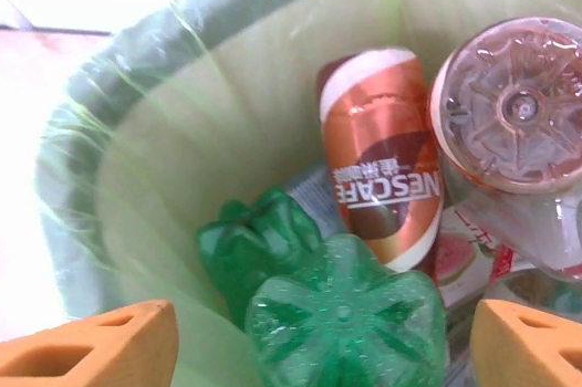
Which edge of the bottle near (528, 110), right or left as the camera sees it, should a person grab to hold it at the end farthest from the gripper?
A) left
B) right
B
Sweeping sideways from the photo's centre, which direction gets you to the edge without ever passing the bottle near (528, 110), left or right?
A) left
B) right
A
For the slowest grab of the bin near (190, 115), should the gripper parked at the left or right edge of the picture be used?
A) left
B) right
B
